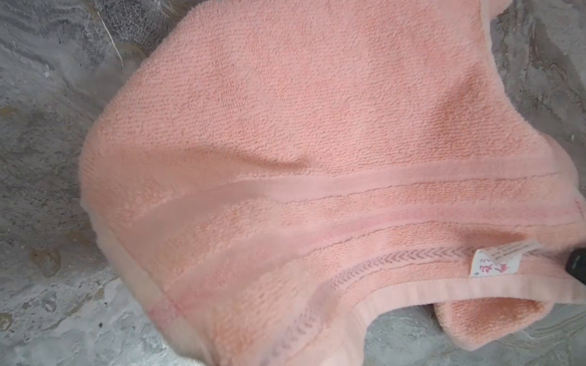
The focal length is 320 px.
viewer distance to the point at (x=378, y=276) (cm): 21.6
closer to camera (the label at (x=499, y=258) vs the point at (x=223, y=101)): point at (x=223, y=101)
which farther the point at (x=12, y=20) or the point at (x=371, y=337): point at (x=371, y=337)
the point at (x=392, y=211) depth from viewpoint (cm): 22.2
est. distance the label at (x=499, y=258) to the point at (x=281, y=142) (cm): 16.6
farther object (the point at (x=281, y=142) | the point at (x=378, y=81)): point at (x=378, y=81)
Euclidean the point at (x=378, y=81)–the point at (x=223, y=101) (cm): 10.7
